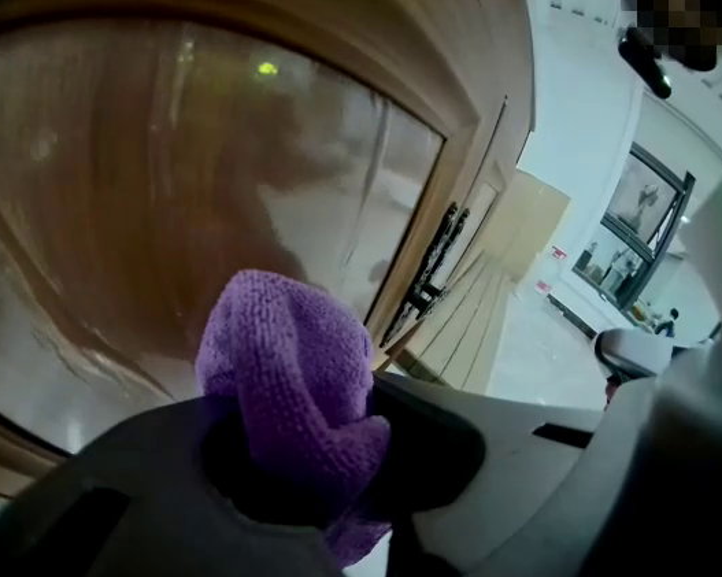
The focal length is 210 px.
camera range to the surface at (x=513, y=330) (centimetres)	108.4
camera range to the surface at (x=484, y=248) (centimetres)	194.6
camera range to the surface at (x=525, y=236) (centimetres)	169.7
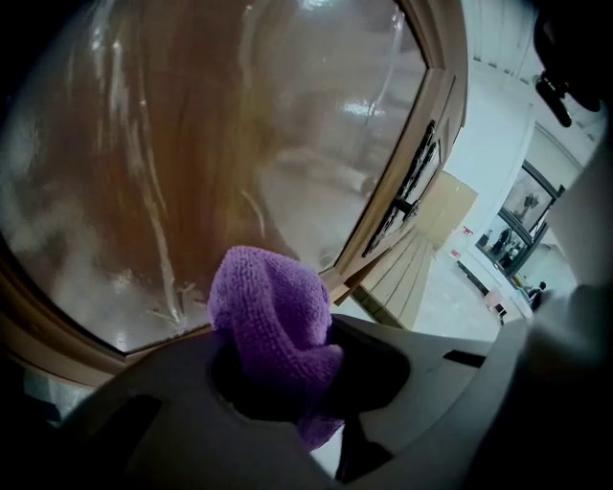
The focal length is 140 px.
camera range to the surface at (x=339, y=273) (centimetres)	15.1
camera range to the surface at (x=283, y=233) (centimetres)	8.3
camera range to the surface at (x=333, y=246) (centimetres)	10.8
